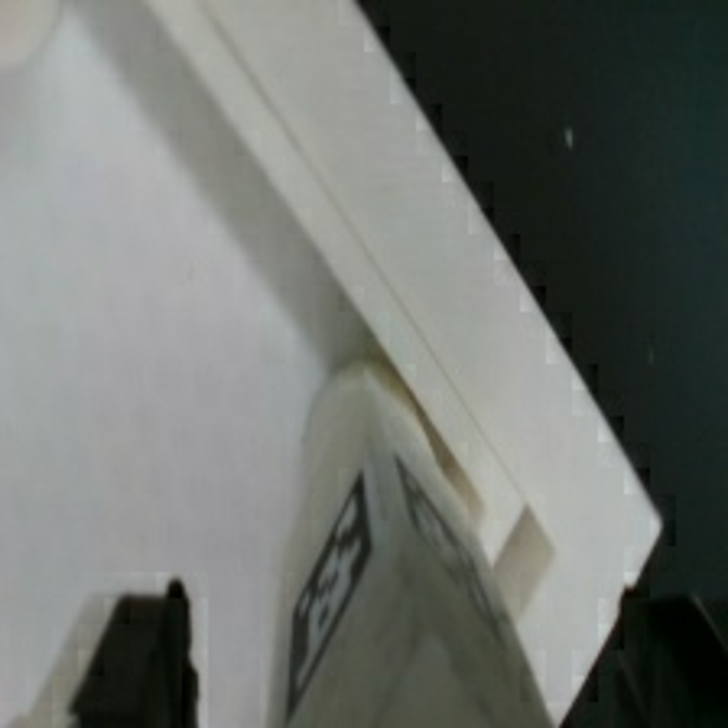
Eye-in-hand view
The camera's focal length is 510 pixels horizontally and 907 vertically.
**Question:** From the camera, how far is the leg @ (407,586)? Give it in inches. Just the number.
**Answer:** 2.4

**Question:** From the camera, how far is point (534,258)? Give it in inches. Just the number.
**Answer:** 5.6

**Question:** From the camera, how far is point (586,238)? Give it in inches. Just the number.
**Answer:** 5.6

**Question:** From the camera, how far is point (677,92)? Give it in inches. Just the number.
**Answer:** 5.6

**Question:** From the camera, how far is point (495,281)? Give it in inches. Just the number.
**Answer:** 4.4

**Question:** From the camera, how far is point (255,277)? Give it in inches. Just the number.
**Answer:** 5.3

